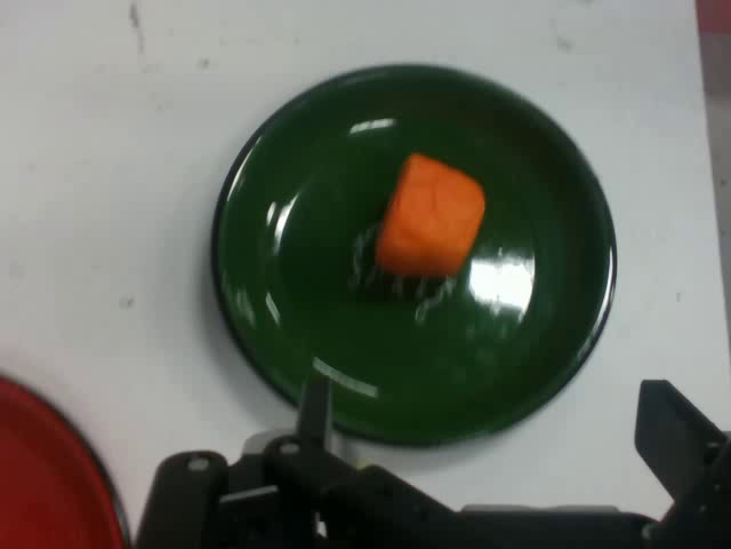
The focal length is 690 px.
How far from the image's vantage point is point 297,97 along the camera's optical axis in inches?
15.95

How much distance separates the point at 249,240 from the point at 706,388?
0.273m

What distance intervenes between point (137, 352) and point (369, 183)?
0.165 meters

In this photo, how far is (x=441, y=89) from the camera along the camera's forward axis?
421 millimetres

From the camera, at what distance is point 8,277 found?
389 mm

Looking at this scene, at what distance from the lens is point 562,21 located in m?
0.467

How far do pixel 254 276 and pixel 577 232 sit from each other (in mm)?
189

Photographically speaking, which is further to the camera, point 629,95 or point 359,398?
point 629,95

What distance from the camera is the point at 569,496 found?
369 mm

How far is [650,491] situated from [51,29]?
0.446m

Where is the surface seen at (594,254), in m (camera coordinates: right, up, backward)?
(0.131, 0.011, -0.398)

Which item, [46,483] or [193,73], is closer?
[46,483]

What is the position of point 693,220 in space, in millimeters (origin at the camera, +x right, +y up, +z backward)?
(203, 33, -432)

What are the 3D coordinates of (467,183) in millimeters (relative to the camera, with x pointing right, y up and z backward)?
(55, 49, -375)

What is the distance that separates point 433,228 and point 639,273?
0.142 meters

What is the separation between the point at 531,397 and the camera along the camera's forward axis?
1.173ft

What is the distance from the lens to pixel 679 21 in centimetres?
47.8

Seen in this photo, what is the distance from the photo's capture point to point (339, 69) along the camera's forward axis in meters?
0.442

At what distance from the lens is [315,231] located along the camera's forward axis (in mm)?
406

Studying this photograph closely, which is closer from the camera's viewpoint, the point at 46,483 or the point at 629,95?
the point at 46,483

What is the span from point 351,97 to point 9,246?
8.41 inches
